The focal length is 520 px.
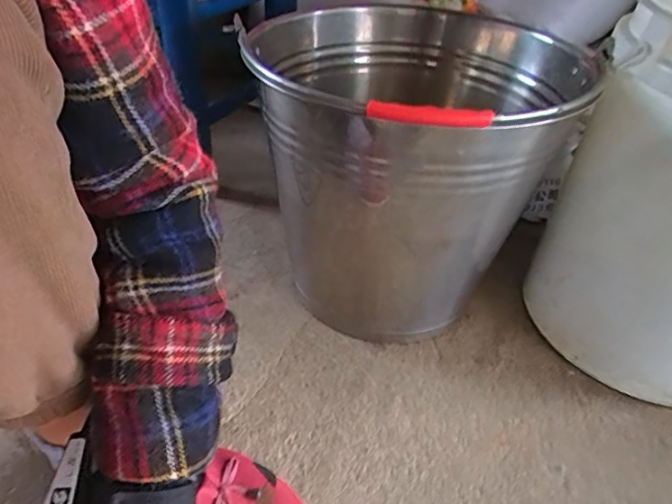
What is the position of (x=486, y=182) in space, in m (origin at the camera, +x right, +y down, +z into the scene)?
(0.126, -0.058, 0.448)

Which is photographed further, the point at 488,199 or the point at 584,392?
the point at 584,392

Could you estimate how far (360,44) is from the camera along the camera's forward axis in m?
0.578

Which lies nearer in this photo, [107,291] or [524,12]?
[107,291]

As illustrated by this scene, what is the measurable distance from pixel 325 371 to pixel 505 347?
0.221 m

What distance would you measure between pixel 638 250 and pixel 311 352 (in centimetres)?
35.1

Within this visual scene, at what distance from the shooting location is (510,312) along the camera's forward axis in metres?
0.666

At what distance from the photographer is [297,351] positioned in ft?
1.989

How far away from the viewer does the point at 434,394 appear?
1.879 feet

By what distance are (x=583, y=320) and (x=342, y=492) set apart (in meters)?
0.322

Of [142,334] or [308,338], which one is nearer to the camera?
[142,334]

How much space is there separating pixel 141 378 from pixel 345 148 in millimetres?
269

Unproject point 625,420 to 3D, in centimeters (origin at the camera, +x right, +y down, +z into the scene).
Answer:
(30.9, 18.1, 56.4)

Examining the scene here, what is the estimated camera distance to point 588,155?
1.917 ft

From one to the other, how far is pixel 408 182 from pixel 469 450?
0.922ft

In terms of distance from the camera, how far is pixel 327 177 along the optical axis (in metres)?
0.483

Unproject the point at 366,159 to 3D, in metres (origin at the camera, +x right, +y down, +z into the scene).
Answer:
(0.026, -0.079, 0.450)

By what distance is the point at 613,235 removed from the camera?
1.696 ft

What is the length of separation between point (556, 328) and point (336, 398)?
275 mm

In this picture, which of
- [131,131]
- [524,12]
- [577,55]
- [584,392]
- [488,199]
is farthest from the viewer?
[524,12]

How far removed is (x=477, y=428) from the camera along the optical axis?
54.1cm

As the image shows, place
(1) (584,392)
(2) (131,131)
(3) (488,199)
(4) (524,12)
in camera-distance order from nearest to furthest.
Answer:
1. (2) (131,131)
2. (3) (488,199)
3. (1) (584,392)
4. (4) (524,12)

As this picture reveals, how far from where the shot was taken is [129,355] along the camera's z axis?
27.3cm
